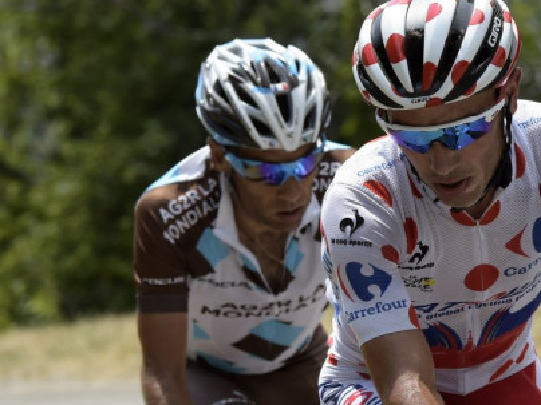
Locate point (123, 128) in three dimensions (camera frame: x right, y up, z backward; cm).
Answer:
(-264, 133, -4789)

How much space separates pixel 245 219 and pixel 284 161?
16.9 inches

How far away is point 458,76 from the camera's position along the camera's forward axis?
6299 millimetres

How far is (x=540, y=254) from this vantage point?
23.5ft

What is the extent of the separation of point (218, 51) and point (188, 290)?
1272mm

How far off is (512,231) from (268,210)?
2.13 m

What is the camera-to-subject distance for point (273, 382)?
393 inches

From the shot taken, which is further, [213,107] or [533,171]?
[213,107]

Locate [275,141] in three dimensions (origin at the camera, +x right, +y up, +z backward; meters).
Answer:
(0.02, 0.20, -8.79)

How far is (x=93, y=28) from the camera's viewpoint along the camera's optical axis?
4907 centimetres

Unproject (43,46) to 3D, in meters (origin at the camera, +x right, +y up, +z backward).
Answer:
(-4.77, 3.30, -55.94)

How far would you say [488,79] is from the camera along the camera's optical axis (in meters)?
6.43

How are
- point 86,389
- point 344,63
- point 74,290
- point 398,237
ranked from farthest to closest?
point 74,290 > point 344,63 > point 86,389 > point 398,237

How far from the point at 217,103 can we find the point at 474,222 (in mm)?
2386

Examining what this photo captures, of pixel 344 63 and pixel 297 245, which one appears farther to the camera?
pixel 344 63

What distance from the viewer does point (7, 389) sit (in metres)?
27.9

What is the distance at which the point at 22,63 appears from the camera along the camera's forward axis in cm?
5902

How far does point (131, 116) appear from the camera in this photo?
47763mm

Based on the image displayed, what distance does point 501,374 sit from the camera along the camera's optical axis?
25.5 feet

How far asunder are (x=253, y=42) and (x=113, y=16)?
125 feet

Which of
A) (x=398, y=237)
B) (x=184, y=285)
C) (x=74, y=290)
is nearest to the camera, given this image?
(x=398, y=237)

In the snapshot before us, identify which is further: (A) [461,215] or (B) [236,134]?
(B) [236,134]

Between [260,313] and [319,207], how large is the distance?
52cm
